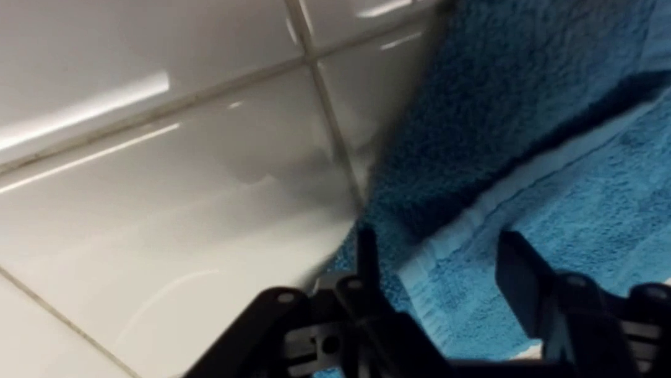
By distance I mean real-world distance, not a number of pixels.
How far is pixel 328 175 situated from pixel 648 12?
0.353ft

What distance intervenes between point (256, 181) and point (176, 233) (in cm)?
3.3

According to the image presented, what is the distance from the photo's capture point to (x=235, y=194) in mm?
151

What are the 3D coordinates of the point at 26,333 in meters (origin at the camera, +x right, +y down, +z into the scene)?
(-0.110, 0.052, 0.166)

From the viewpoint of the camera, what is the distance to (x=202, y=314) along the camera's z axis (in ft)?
0.60

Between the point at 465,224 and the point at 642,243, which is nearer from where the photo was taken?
the point at 465,224

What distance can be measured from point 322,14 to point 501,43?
51mm

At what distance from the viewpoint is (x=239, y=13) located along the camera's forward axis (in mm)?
118

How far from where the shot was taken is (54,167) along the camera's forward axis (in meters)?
0.13

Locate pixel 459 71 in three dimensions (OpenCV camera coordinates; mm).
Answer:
(36, -34, 133)

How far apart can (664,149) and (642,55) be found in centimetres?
4.3

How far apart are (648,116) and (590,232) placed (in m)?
0.05

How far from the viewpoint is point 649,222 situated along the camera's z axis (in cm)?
18.0

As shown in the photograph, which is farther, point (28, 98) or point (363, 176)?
point (363, 176)

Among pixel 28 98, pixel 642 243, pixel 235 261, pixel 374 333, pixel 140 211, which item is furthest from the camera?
pixel 642 243

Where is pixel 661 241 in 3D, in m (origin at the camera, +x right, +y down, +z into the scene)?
(0.145, 0.023, 0.195)

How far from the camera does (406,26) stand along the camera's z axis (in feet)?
0.42

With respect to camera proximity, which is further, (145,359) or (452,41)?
(145,359)

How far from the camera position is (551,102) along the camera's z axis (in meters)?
0.14

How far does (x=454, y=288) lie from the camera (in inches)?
6.94

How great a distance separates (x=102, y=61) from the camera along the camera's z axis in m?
0.12

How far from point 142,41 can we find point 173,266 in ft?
0.26

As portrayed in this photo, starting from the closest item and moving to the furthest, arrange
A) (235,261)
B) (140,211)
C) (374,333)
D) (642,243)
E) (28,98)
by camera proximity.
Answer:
(374,333), (28,98), (140,211), (235,261), (642,243)
